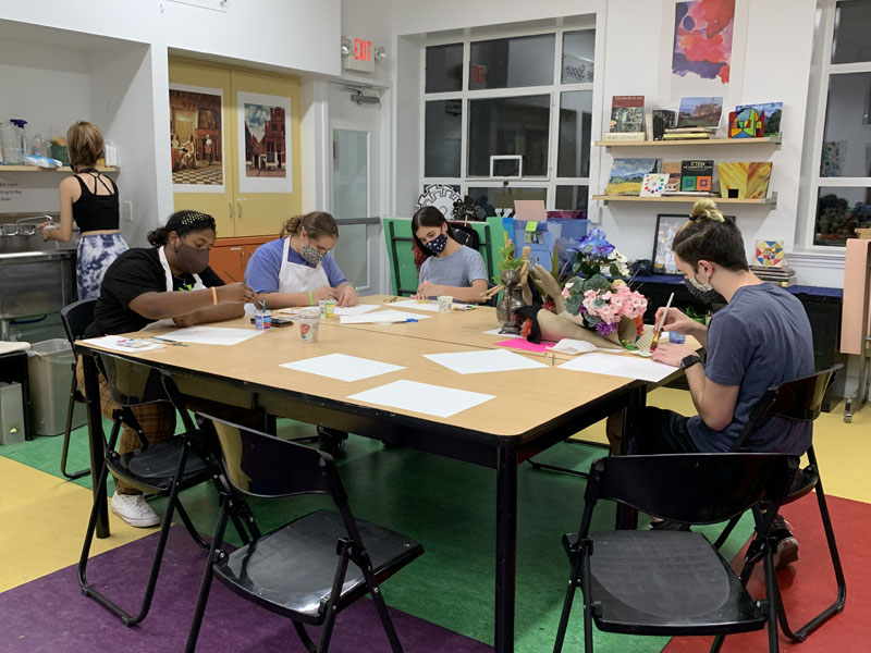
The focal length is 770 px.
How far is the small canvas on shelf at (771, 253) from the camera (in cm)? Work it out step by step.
Edges: (754, 253), (784, 253)
True size ≈ 20.6 cm
Size in pixels = 784 − 754 = 30 px
Depth = focal length × true size / size in pixels = 770 × 20.6 / 30 = 528.7 cm
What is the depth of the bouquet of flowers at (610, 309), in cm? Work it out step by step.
Edges: (564, 304), (648, 304)
True size ≈ 31.4 cm
Size in pixels = 648 − 564 = 84 px
Depth = focal length × true size / size in pixels = 770 × 31.4 / 84 = 287.8 cm
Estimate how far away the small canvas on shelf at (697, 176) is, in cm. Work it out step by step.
Edges: (680, 176), (712, 176)
True size ≈ 23.6 cm
Size in pixels = 712 − 680 = 32 px
Depth = focal length × true size / size in pixels = 770 × 23.6 / 32 = 567.9 cm
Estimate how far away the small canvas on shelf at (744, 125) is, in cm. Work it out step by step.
Edges: (728, 122), (764, 122)
True size ≈ 25.0 cm
Size in pixels = 764 − 728 = 36 px
Depth = focal length × true size / size in pixels = 770 × 25.0 / 36 = 534.7 cm
